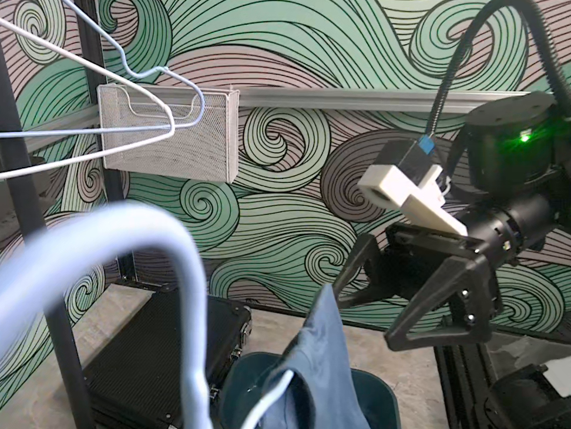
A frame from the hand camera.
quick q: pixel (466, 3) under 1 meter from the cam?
Yes.
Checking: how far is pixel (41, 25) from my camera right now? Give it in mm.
The depth is 635 millimeters.
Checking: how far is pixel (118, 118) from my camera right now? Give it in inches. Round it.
About 28 inches.
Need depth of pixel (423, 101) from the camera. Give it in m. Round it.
That's 0.70 meters.
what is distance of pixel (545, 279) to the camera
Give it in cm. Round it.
It's about 83 centimeters away.
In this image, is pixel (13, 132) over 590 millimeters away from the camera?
No.
